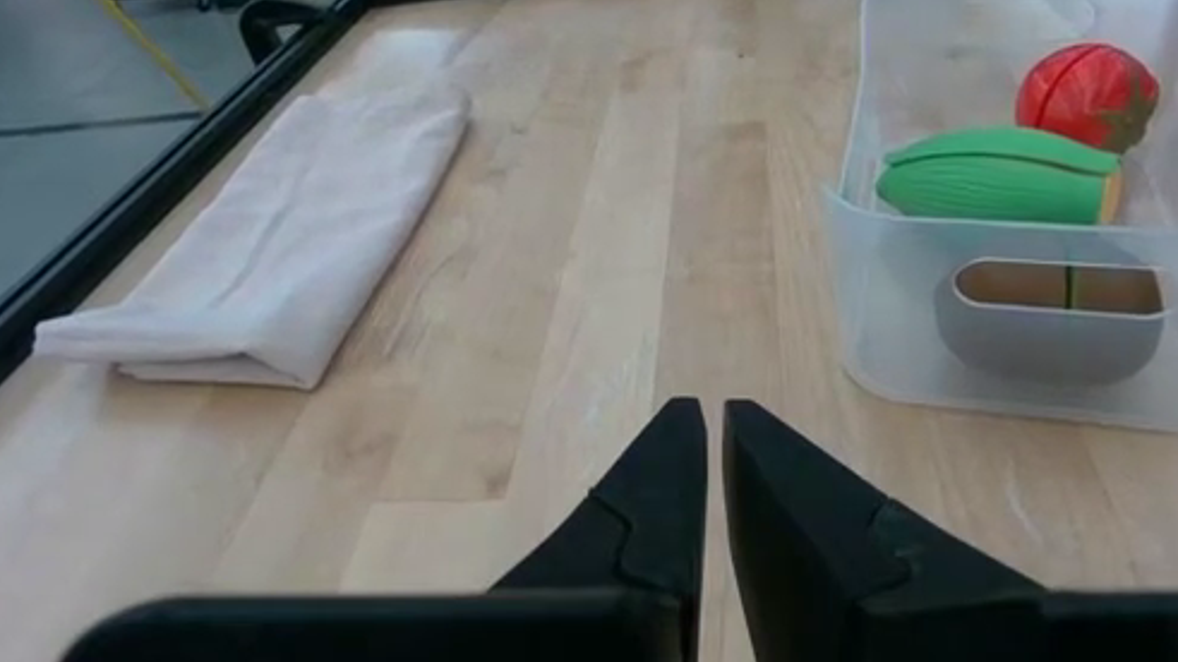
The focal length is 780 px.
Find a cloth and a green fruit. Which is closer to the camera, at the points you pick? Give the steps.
Cloth: at (243, 308), depth ≈ 34.0 cm
Green fruit: at (1006, 173), depth ≈ 28.4 cm
Comparison: 28.4 < 34.0
Answer: green fruit
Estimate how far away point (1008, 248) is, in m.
0.223
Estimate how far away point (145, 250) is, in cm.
42.4
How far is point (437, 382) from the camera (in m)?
0.308
